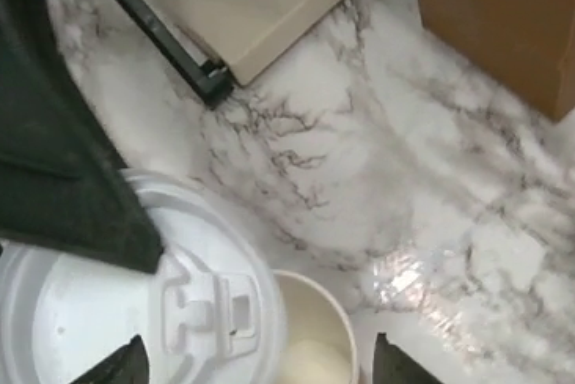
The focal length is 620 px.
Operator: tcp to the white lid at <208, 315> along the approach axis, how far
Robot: Depth-wise, along the approach, the white lid at <208, 315> lies in front of the fingers by 0.032m.
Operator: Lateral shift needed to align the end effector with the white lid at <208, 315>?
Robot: The side-to-side move that centers the gripper on the white lid at <208, 315> is 0.017m left.
